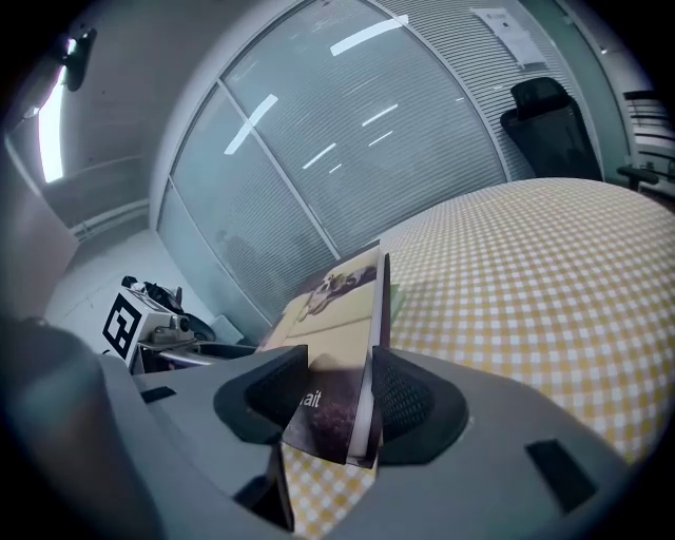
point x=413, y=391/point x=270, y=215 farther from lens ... point x=270, y=215
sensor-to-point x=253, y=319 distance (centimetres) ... 160
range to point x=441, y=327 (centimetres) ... 18
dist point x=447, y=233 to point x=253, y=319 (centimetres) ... 185
